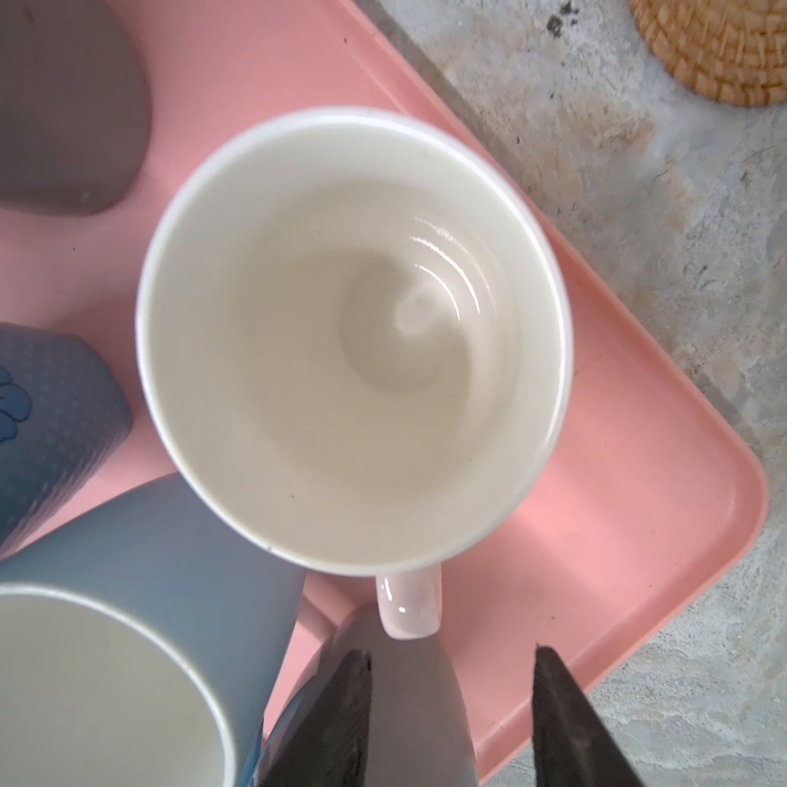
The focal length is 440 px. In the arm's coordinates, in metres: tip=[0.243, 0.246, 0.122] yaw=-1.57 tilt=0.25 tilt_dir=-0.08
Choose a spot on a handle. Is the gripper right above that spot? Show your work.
Handle: pixel (409, 604)
Spot straight below the gripper: (446, 605)
Offset right in the picture ≈ -0.009 m
Offset up in the picture ≈ 0.001 m
Picture right, in the arm's axes = (cos(yaw), sin(yaw)) = (cos(-1.57), sin(-1.57)) = (0.001, -1.000)
Picture up, in the arm's axes = (-sin(yaw), cos(yaw)) = (1.000, 0.001)
Move = offset right × picture right + offset up × picture up = -0.009 × (0.001, -1.000) + 0.001 × (1.000, 0.001) = (0.001, 0.009) m
Target = tip + move = (0.243, 0.246) + (0.001, 0.009) = (0.244, 0.255) m
Distance to move = √(0.001² + 0.009²) = 0.009 m
Lined up (within 0.02 m)? 0.009 < 0.02, so yes
